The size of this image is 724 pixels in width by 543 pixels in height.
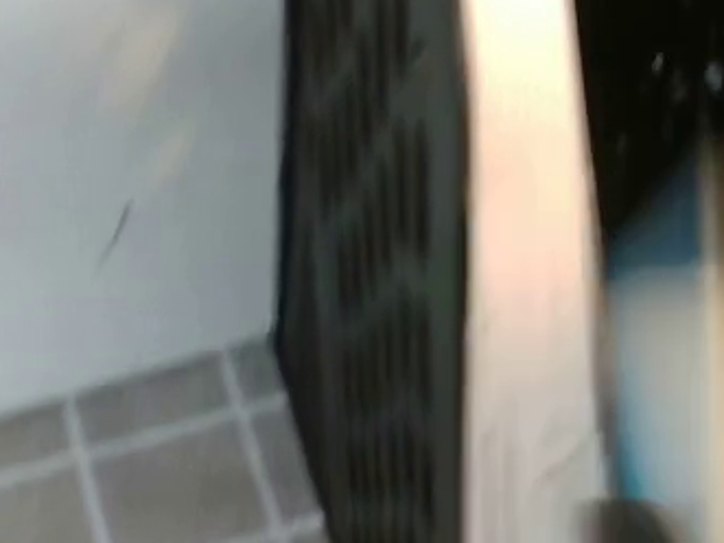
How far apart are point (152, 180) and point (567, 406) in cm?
20.2

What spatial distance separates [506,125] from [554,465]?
4.4cm

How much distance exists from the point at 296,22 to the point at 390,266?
3.09 inches

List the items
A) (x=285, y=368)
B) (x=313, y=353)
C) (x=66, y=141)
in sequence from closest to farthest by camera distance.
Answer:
(x=66, y=141) → (x=313, y=353) → (x=285, y=368)

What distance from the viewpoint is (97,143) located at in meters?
0.321

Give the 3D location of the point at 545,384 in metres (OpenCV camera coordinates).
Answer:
(0.023, 0.014, 0.165)

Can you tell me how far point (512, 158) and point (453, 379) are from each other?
52 mm

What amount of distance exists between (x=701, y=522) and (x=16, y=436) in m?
0.314

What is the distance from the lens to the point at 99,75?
299 millimetres

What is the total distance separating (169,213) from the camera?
362mm

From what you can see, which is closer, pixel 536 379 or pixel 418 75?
pixel 536 379

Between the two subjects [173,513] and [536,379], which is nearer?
[536,379]

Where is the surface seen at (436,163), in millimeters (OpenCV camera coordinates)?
(11, -16, 194)

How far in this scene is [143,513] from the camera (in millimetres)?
420

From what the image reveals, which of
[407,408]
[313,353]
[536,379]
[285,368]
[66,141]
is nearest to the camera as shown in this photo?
[536,379]

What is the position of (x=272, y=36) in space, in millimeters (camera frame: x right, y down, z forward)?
(-21, -55, 310)

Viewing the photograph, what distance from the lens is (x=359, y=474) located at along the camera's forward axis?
1.087 ft

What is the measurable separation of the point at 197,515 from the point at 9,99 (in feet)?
0.569

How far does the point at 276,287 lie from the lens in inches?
16.48

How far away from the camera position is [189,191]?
356mm

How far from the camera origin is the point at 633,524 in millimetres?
104

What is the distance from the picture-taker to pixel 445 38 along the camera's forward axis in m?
0.180

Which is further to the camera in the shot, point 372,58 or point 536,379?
point 372,58
